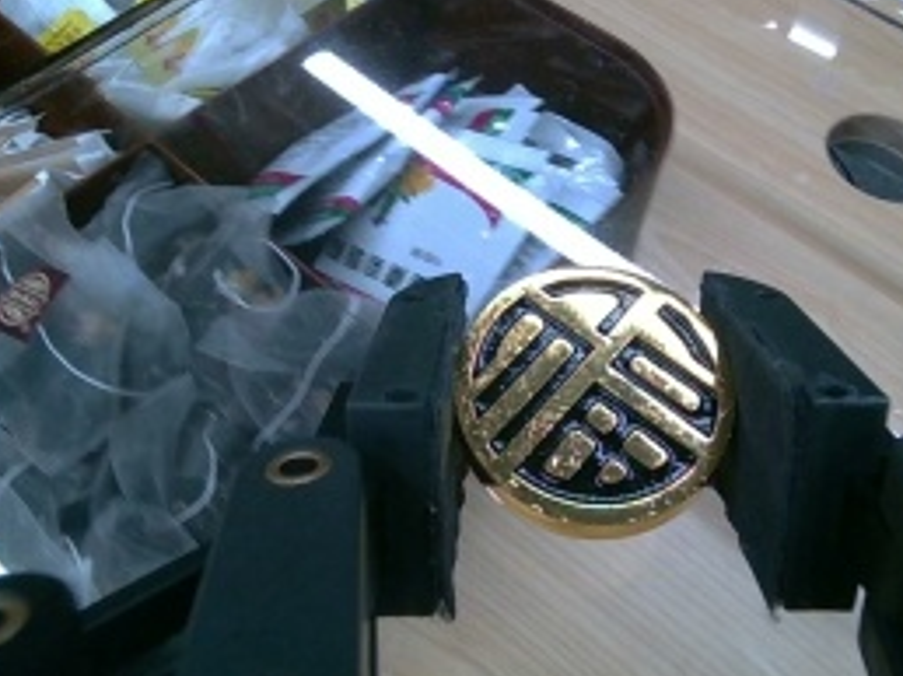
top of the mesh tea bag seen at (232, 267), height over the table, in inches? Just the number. 2.3
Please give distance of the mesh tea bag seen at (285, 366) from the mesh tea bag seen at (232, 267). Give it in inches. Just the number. 1.3
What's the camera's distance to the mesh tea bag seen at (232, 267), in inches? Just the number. 8.1
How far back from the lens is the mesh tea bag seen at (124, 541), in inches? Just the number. 6.7
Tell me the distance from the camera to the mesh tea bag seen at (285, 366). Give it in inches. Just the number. 7.6
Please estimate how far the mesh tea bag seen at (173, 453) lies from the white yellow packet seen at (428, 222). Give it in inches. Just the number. 3.8
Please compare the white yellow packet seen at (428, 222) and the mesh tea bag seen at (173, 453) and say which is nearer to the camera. mesh tea bag
